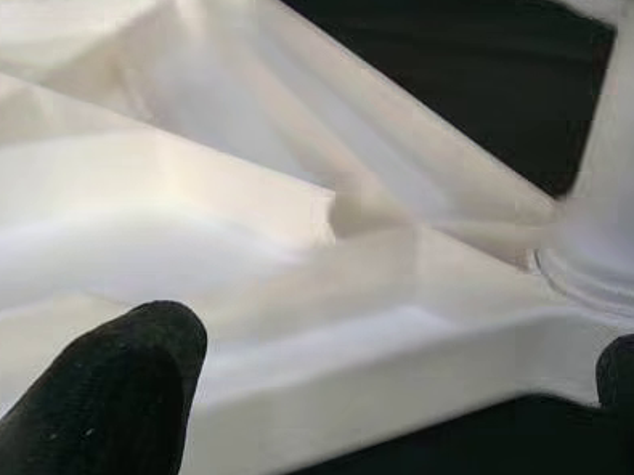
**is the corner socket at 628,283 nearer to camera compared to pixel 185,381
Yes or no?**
no

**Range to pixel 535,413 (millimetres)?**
198mm

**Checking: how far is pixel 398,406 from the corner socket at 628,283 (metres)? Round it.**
0.07m

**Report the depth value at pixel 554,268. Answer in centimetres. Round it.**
19cm

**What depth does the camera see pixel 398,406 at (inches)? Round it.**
7in

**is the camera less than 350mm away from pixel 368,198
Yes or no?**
yes

